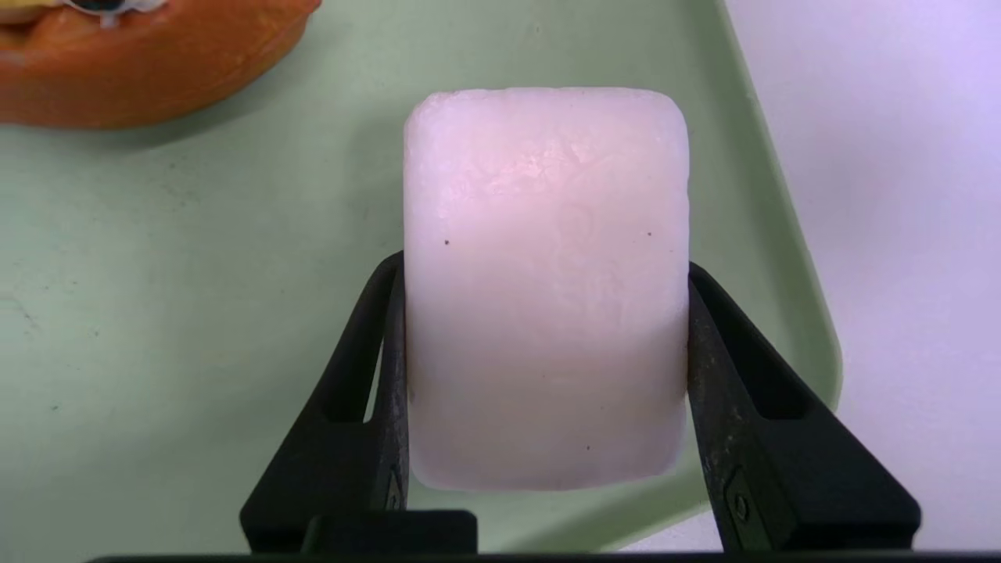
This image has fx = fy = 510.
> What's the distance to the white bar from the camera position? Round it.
Close to 11 cm.
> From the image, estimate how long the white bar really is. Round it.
close to 9 cm
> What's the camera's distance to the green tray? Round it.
It's roughly 15 cm from the lens.
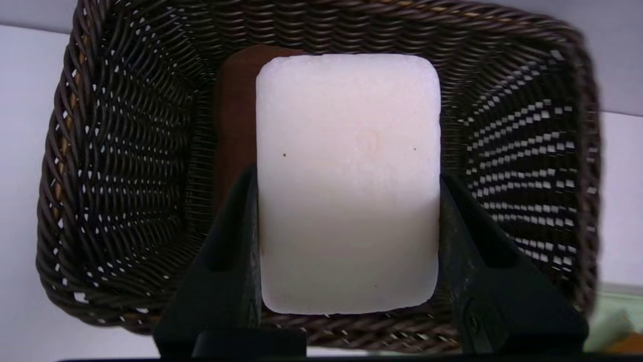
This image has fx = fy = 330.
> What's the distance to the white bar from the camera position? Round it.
Close to 11 cm.
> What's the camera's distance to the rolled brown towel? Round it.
It's roughly 25 cm from the lens.
